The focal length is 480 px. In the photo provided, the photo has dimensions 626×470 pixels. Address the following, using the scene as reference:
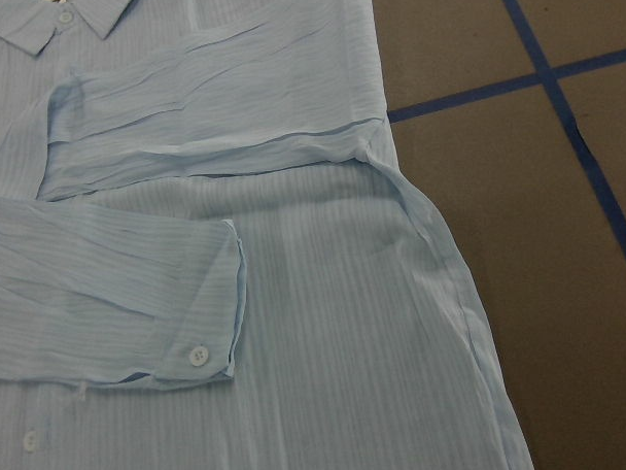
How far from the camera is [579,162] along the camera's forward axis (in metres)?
0.30

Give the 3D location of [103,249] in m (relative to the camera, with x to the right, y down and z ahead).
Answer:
(-0.150, 0.011, 0.340)

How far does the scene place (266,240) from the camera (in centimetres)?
32.1

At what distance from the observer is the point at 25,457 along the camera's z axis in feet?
0.97

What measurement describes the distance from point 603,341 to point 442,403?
3.76 inches

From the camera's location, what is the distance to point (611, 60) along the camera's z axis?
1.074 feet

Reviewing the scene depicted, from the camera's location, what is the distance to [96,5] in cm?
44.6

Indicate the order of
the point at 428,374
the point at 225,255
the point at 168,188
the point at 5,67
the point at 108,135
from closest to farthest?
the point at 428,374, the point at 225,255, the point at 168,188, the point at 108,135, the point at 5,67

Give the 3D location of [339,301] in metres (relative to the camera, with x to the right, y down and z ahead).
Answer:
(0.016, 0.041, 0.297)

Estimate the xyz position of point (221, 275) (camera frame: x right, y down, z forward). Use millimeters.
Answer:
(-60, 27, 314)

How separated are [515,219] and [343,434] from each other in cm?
16.6

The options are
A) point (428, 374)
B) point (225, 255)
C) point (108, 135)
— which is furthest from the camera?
point (108, 135)

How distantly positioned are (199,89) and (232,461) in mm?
275

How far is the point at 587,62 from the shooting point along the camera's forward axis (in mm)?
330

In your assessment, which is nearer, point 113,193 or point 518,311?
point 518,311

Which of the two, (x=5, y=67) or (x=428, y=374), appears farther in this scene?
(x=5, y=67)

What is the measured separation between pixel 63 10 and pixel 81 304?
0.989 ft

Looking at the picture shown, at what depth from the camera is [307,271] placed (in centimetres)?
30.7

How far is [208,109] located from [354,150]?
0.13m

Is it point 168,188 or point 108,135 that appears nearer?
point 168,188

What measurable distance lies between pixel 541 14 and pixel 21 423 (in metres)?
0.46

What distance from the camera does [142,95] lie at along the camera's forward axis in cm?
39.3

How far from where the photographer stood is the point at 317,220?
319 millimetres
